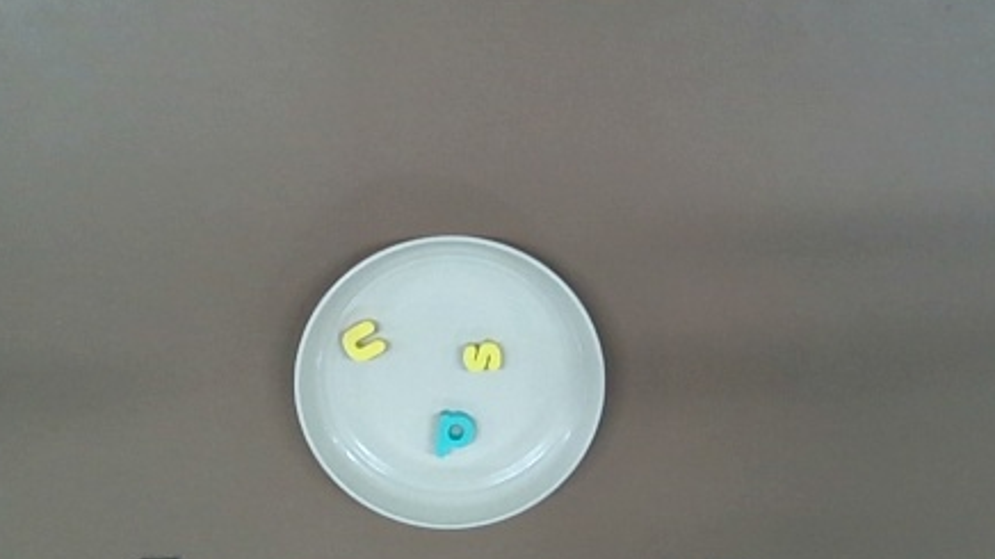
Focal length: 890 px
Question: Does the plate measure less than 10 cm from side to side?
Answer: no

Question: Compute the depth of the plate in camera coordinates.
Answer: 58.0 cm

